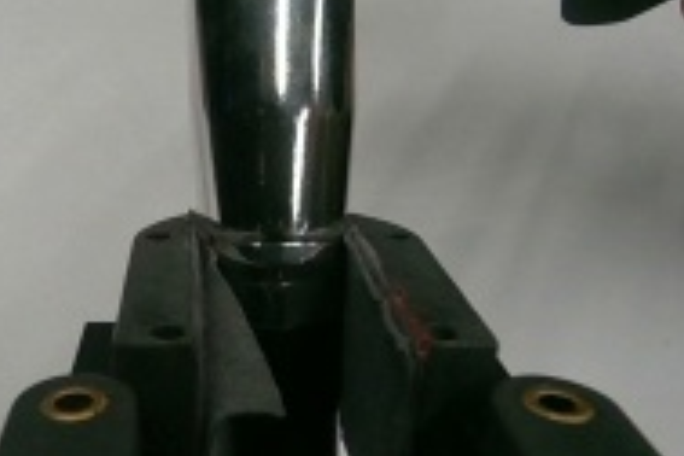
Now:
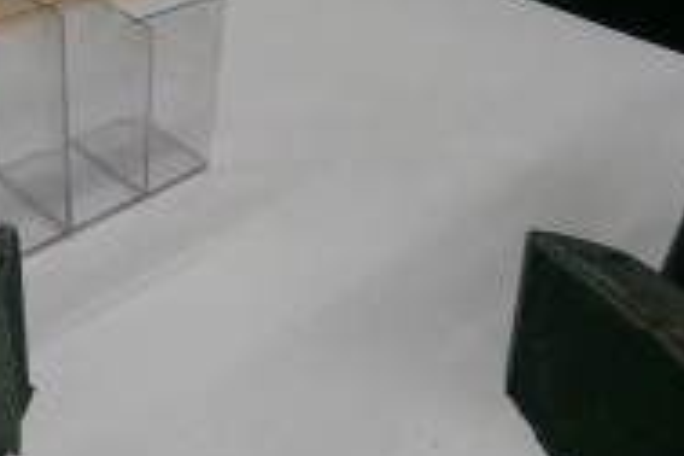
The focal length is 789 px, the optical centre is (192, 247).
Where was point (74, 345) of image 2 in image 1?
out of view
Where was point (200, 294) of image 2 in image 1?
out of view
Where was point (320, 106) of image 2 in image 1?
out of view
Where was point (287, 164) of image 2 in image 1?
out of view
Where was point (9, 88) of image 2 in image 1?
out of view
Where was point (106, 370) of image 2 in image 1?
out of view
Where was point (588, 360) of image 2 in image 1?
on the gripper
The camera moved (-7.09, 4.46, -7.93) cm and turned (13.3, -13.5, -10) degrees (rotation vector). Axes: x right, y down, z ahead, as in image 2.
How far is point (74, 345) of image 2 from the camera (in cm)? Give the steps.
Same point in image 1: out of view, so can't triangulate
Depth ~ 28.0 cm
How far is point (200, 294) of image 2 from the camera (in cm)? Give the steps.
Same point in image 1: out of view, so can't triangulate
Depth ~ 30.5 cm
